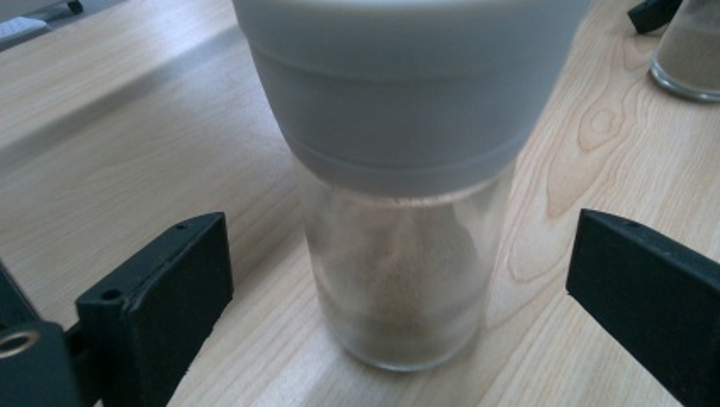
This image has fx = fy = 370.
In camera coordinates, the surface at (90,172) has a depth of 207 millimetres.
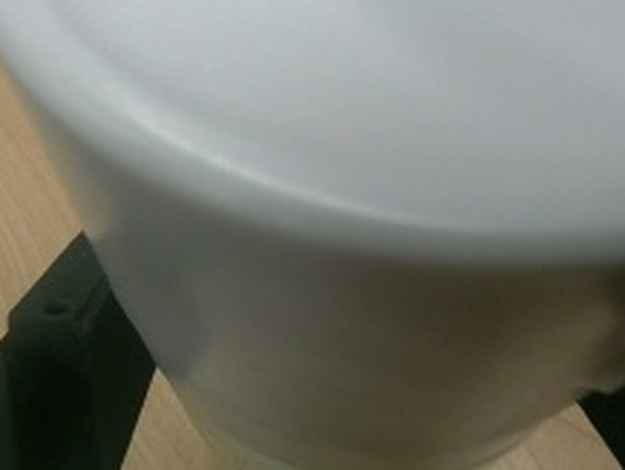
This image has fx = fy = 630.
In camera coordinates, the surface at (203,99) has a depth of 38 millimetres.
